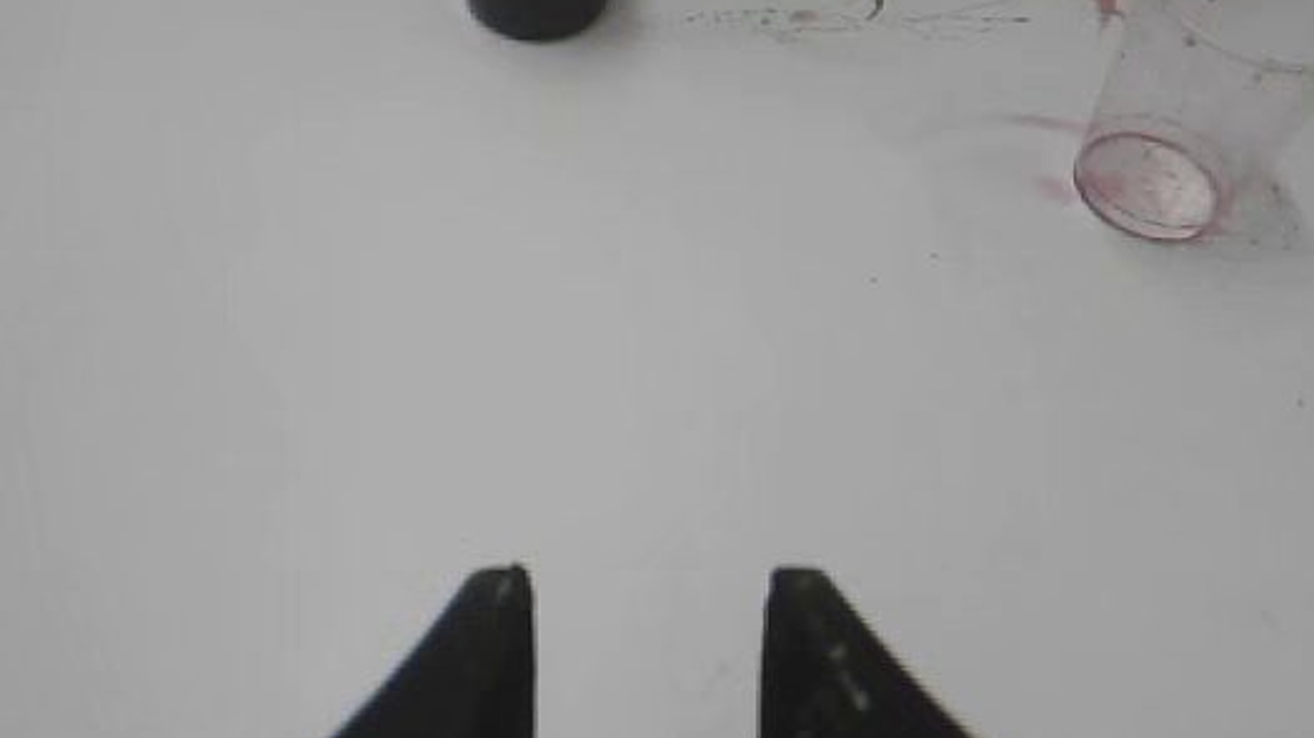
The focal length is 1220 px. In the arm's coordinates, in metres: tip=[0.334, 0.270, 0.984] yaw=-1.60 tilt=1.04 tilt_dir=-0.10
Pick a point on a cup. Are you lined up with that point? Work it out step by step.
Cup: at (1220, 76)
Where the gripper would land if lowered straight down: below the picture
Error right in the picture ≈ 0.204 m
Error up in the picture ≈ 0.270 m
Picture right, in the arm's axes = (cos(yaw), sin(yaw)) = (cos(-1.60), sin(-1.60)) = (-0.029, -1.000)
Picture up, in the arm's axes = (-sin(yaw), cos(yaw)) = (1.000, -0.029)
Move = error right · picture right + error up · picture up = 0.204 · (-0.029, -1.000) + 0.270 · (1.000, -0.029) = (0.264, -0.212) m
Target = tip + move = (0.334, 0.270) + (0.264, -0.212) = (0.598, 0.058) m
Length of the move = √(0.264² + (-0.212)²) = 0.339 m
Lined up (within 0.02 m)? 0.339 ≥ 0.02, so no
